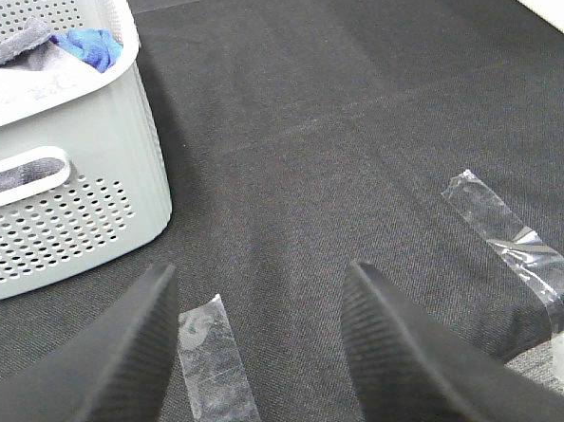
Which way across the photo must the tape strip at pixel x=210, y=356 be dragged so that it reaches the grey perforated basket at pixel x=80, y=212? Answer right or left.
left
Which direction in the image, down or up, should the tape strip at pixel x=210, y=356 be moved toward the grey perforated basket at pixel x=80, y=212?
up
